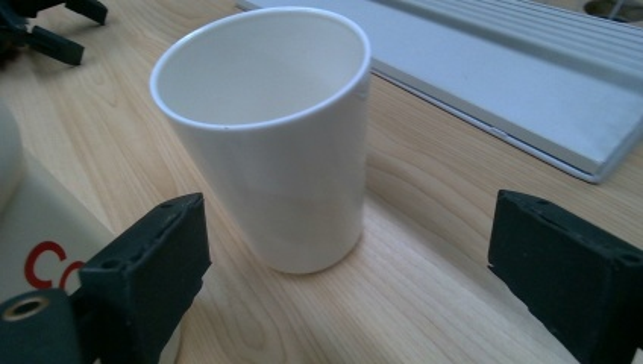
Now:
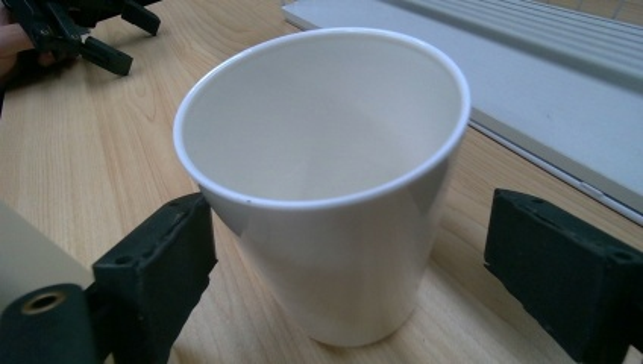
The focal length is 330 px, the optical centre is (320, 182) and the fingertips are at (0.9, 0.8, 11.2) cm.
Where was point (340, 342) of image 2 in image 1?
[305, 269]
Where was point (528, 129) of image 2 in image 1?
[447, 87]
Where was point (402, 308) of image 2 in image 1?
[351, 232]
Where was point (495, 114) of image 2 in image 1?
[418, 75]
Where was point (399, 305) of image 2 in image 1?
[348, 230]
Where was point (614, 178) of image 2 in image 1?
[518, 123]
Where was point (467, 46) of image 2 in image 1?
[396, 21]
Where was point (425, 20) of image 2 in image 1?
[358, 0]
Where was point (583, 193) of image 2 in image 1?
[492, 135]
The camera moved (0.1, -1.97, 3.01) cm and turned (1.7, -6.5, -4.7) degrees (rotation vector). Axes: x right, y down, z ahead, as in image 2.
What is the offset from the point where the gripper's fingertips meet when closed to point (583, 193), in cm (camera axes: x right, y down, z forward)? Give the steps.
In image 1: (492, 135)
Lens distortion: small
Without the rotation = (492, 135) rotated by (-1.7, 6.5, 4.7) degrees = (545, 159)
Parallax in x = 545 - 583 = -38 px
Pixels from centre = 545 - 320 = 225 px
Depth = (focal length * move right - pixels from centre * move ahead) / parallax = (330 * 0.1 - 225 * 3.01) / (-38) = (33 - 677.25) / (-38) = -644.25 / (-38) = 17.0 cm
Right of the camera = (x - centre x) * depth / focal length = (583 - 320) * 17.0 / 330 = 13.5 cm
Down from the camera = (y - centre y) * depth / focal length = (193 - 182) * 17.0 / 330 = 0.6 cm
From the fingertips = (right, down, depth) - fingertips = (13.5, 0.6, 17.0) - (0.9, 0.8, 11.2) = (12.6, -0.2, 5.8) cm
Is that point where the fingertips would close? no
